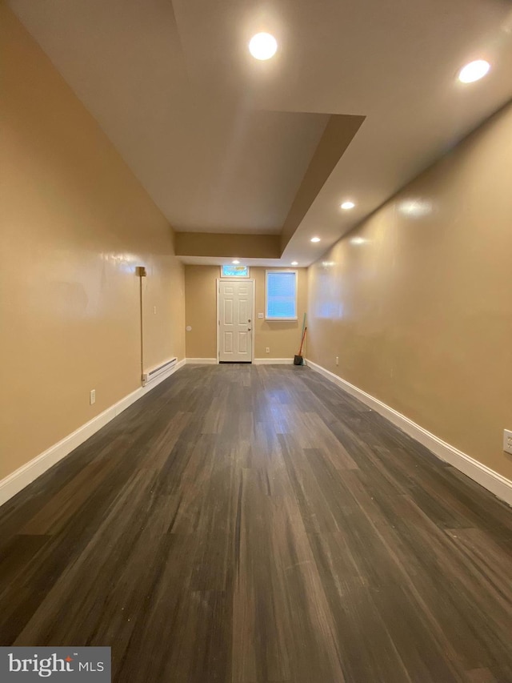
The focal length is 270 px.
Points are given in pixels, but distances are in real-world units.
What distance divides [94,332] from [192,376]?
8.62ft

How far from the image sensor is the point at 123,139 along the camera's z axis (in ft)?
8.46

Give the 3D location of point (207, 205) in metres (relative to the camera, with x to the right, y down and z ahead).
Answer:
(-0.73, -2.05, 4.10)

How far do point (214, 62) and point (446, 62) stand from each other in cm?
114

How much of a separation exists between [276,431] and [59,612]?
173 centimetres

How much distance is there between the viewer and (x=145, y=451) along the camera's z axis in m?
2.04

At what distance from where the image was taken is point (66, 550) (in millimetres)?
1150

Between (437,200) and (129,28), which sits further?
(437,200)

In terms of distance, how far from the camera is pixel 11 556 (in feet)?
3.67

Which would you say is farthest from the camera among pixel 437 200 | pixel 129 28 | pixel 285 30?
pixel 437 200

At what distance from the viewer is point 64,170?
191 cm

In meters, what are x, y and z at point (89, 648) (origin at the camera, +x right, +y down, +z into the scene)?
(-0.49, 0.90, 0.80)

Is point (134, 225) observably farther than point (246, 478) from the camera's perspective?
Yes

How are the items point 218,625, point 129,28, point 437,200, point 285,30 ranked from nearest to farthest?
point 218,625, point 285,30, point 129,28, point 437,200

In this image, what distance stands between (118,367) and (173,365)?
213 cm

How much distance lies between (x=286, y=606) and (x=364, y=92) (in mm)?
2431

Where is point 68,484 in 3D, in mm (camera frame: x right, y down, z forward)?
(-1118, 853, 1618)

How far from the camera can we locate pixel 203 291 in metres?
6.30

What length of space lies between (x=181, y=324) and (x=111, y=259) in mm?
3354

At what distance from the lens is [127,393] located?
3.08 m

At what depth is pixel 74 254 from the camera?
2.05m

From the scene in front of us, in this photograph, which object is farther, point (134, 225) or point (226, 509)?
point (134, 225)

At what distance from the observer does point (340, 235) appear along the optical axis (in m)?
4.07
